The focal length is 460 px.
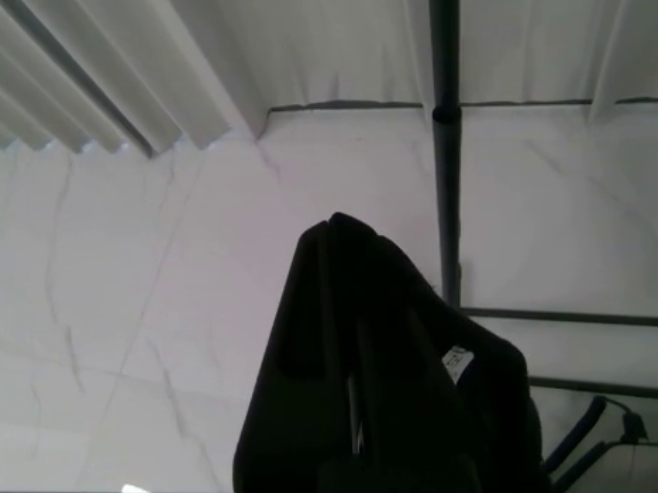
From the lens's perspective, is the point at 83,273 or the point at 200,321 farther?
the point at 83,273

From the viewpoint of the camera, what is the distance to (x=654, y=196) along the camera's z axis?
3.586 ft

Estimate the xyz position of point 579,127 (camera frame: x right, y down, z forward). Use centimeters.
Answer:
(64.0, -30.6, 121.7)

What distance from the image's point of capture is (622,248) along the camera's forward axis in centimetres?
105.8

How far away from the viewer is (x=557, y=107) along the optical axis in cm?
125.9

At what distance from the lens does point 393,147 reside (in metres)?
1.328

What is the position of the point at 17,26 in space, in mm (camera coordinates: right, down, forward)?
(-786, -559, 1086)

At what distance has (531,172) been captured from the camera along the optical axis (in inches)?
46.96

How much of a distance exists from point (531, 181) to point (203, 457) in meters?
1.043

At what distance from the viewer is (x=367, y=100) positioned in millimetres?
1388

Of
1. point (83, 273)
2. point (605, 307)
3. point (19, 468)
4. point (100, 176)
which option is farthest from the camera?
point (100, 176)

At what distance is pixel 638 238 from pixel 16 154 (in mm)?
2055

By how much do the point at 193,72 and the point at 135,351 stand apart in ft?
2.625

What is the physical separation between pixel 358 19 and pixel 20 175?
4.510 ft

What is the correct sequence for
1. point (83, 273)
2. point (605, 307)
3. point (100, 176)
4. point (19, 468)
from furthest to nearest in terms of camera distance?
point (100, 176) > point (83, 273) > point (19, 468) > point (605, 307)

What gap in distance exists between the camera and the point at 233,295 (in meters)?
1.226

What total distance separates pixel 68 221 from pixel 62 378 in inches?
21.32

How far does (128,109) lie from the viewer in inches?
52.99

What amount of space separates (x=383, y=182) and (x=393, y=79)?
0.297 meters

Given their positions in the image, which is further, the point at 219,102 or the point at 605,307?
the point at 219,102

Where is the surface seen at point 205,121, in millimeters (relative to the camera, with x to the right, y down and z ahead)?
(-395, -396, 1427)

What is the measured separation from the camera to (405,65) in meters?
1.245

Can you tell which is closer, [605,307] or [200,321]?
[605,307]
